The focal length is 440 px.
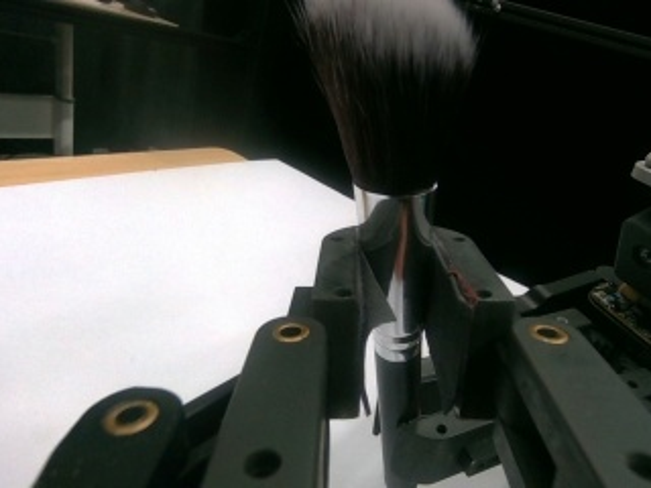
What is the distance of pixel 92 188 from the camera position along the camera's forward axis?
41.3 centimetres

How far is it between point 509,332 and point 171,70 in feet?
7.994

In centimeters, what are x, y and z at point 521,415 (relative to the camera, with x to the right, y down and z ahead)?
(3.0, 2.6, 6.6)

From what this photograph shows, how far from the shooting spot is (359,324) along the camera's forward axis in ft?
0.257

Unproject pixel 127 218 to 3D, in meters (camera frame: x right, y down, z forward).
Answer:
(-0.168, -0.022, 0.384)

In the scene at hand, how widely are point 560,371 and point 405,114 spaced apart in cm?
4.8

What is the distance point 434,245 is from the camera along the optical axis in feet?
0.302

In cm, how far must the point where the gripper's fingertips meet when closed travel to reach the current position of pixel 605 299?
10.5

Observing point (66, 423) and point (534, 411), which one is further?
point (66, 423)

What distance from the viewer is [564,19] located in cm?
97.4

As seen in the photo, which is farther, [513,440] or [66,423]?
[66,423]

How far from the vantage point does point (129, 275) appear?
1.042 feet

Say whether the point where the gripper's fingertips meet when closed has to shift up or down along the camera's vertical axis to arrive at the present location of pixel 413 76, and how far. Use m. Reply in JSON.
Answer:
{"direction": "up", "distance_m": 0.036}

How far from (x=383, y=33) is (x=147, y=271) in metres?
0.297

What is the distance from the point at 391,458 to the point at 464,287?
0.074 m

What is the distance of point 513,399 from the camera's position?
0.067 m

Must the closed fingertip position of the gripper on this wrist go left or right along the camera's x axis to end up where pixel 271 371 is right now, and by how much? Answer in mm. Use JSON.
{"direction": "left", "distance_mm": 24}

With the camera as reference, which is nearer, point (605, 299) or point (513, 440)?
point (513, 440)

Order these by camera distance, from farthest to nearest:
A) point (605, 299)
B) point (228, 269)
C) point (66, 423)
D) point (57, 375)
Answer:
point (228, 269) > point (57, 375) > point (66, 423) > point (605, 299)

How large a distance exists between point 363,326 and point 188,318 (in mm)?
236

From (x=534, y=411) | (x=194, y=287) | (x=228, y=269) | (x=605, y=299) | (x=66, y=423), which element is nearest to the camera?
(x=534, y=411)

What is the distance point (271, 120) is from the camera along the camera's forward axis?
1.551 m

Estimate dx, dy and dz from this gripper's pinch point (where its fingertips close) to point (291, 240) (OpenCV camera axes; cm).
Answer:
(-4.8, -1.1, 32.1)

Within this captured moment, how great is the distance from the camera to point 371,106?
7.7 cm

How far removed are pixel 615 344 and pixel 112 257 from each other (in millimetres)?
316

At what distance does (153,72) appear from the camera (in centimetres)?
214.5

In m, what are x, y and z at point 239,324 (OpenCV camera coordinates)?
(-0.058, 0.055, 0.303)
